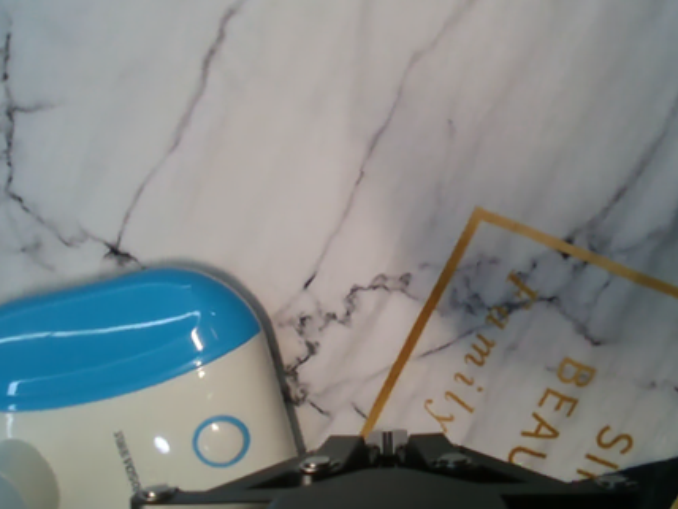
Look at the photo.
Could you check if the spot at pixel (87, 427) is closer to the camera than 200 millimeters? Yes or no? no
If I'm looking through this camera, how far away is the spot at pixel (628, 390)? A rough figure will do. I'd estimate 366 millimeters.
What's the distance to the spot at pixel (482, 29) from the camera position? A rough figure will do. 332 millimeters, roughly.
The spot at pixel (68, 168) is how far from the camera? A rough figure will do. 366 millimeters.
Depth to the spot at pixel (68, 462), please. A rough figure will do. That's 365 millimeters.
From where this photo was taken, how far away is the spot at pixel (434, 360)? A rough figure will do. 372 millimeters from the camera.
